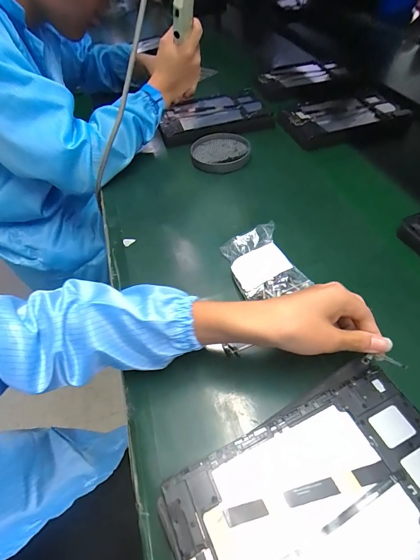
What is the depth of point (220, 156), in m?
0.610
